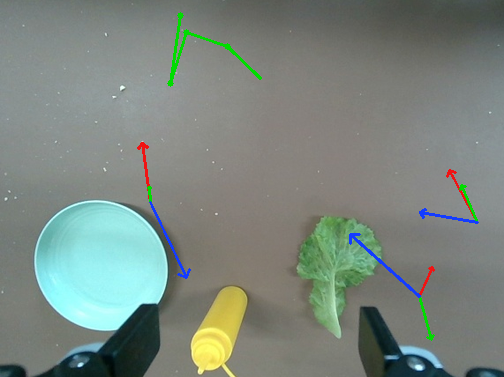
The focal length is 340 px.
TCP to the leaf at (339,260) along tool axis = 321 mm.
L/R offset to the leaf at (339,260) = Right: 93 mm.
